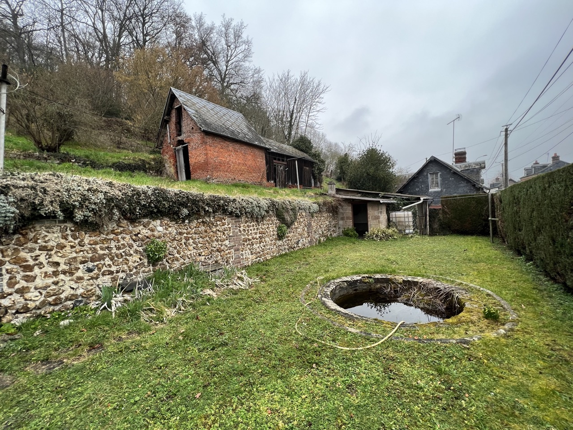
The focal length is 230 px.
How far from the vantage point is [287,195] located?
36.8 ft

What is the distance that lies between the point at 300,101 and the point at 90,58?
61.6 ft

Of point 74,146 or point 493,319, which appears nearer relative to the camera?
point 493,319

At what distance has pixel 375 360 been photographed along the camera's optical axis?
2.65 metres

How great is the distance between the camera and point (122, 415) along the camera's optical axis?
2029 millimetres

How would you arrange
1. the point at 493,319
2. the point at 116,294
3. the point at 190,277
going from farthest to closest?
the point at 190,277
the point at 116,294
the point at 493,319

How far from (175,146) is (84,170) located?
7.11 m

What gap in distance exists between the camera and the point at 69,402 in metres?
2.16

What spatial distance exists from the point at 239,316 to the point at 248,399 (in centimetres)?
182

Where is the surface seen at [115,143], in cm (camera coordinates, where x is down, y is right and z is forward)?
(-441, -1055, 1409)

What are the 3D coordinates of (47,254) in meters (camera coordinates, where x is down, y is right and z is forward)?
(0.61, -3.68, 3.51)

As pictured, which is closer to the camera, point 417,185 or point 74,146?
point 74,146

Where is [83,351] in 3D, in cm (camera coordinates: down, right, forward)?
(175, -261, 294)

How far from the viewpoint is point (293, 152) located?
18.6m

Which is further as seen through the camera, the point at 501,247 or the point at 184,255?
the point at 501,247

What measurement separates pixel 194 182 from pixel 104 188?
5.49 metres

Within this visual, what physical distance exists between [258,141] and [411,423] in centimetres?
1424

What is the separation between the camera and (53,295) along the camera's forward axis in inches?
139

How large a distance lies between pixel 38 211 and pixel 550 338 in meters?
7.20

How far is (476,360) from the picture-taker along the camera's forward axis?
255 centimetres

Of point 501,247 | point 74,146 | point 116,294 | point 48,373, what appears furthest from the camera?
point 74,146

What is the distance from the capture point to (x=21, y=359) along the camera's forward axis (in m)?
2.71

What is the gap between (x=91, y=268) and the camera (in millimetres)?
3973
